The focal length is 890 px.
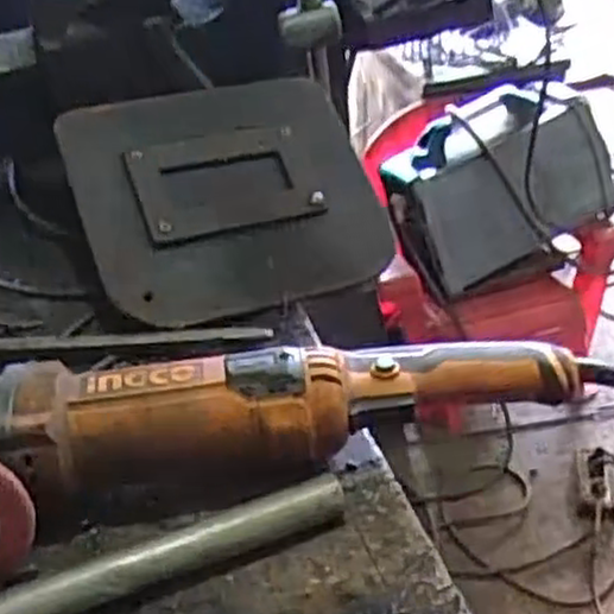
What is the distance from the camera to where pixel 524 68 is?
1.740m

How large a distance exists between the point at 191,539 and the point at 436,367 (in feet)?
0.538

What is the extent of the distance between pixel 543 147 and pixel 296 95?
0.988m

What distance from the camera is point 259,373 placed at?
475mm

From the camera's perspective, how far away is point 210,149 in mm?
648

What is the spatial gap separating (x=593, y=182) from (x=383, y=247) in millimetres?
1121

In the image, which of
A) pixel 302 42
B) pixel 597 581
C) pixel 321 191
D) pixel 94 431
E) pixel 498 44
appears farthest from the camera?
pixel 498 44

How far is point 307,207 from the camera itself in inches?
25.50

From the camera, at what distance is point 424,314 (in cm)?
160.6

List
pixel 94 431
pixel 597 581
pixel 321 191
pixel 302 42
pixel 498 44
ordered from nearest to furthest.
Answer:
1. pixel 94 431
2. pixel 321 191
3. pixel 302 42
4. pixel 597 581
5. pixel 498 44

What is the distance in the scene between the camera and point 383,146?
1.623 metres

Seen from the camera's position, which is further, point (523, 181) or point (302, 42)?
point (523, 181)

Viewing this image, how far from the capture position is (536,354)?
19.93 inches

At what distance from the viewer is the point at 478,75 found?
1.732 m

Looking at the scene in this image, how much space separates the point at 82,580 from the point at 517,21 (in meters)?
1.643

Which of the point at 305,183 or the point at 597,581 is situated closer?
the point at 305,183

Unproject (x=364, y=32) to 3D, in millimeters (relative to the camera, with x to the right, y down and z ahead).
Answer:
(83, -398, 1292)

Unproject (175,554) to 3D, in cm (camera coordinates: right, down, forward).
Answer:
(-6.6, 12.4, 44.7)

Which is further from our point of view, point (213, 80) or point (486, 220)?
point (486, 220)

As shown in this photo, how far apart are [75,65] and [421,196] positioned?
0.979 meters

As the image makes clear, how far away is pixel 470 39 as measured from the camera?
1.742m

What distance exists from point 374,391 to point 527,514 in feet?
3.767

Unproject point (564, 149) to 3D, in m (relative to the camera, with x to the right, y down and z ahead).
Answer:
(0.456, -0.280, 1.598)
